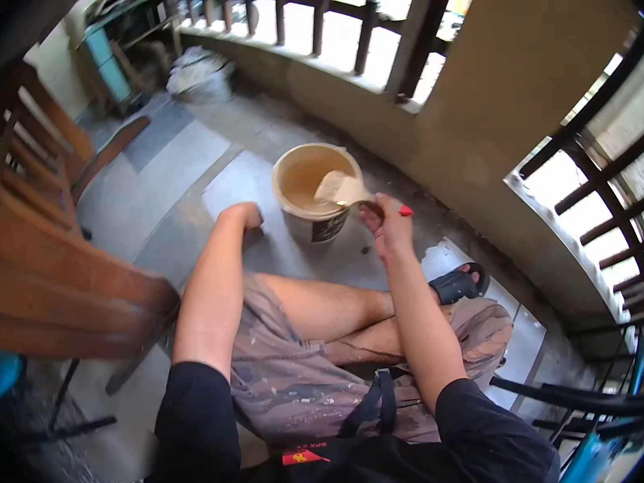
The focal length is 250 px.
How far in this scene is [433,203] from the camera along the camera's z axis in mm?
743

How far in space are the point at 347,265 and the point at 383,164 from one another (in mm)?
365

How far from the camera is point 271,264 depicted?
62.4cm

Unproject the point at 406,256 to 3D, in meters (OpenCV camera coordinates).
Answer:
(0.141, 0.025, 0.397)

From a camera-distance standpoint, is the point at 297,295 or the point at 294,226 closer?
the point at 297,295

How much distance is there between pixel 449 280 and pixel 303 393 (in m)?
0.400

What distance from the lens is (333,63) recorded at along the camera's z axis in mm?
619

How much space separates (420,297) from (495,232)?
1.564ft

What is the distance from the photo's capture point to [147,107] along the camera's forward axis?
2.542 feet

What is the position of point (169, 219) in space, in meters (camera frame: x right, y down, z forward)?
(-0.454, -0.062, 0.635)

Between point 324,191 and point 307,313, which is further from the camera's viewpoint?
point 324,191

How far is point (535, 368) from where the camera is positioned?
1.768 ft

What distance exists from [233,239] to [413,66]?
1.859 feet

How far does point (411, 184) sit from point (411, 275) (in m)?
0.455

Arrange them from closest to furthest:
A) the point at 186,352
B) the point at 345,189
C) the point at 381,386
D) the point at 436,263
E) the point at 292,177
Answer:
the point at 186,352
the point at 381,386
the point at 345,189
the point at 292,177
the point at 436,263

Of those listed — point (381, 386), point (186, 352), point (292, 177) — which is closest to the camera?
point (186, 352)

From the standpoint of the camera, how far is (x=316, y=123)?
798mm

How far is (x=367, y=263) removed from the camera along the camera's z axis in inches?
24.70

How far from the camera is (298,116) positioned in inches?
31.58

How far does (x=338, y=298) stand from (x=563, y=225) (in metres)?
0.702

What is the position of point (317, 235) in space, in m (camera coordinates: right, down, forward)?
(-0.010, -0.015, 0.575)

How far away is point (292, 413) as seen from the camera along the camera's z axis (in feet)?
1.131

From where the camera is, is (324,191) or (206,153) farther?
(206,153)
